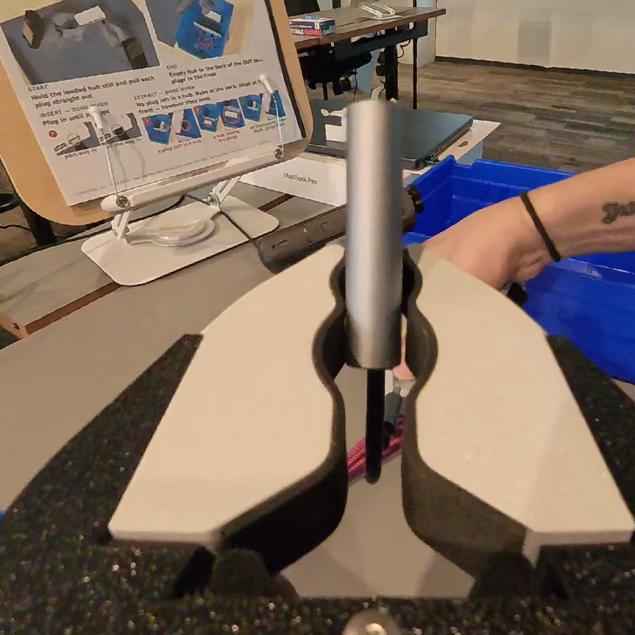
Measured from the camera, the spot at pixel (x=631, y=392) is 41 centimeters away.
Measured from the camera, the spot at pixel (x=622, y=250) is 32 centimeters away.
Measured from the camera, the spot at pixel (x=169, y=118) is 56 centimeters away.
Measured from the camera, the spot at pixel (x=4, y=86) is 48 centimeters away.
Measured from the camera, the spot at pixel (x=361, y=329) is 11 centimeters away.
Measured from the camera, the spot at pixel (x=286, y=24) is 61 centimeters away.
